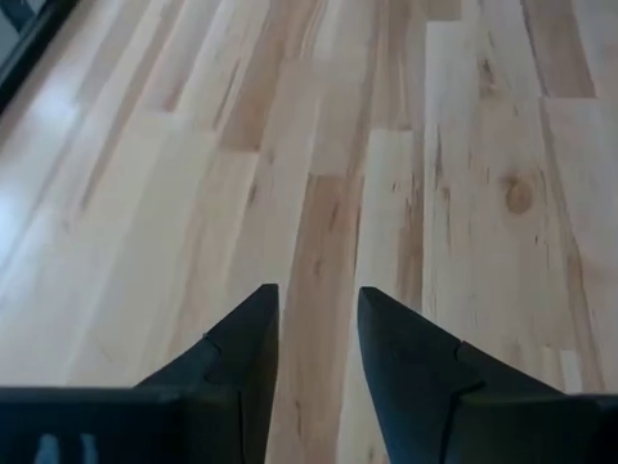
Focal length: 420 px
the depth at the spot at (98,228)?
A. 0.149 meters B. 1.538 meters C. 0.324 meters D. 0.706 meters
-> C.
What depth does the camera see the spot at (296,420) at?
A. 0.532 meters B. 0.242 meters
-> B.
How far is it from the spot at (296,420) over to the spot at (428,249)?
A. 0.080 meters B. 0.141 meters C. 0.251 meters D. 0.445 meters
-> B.
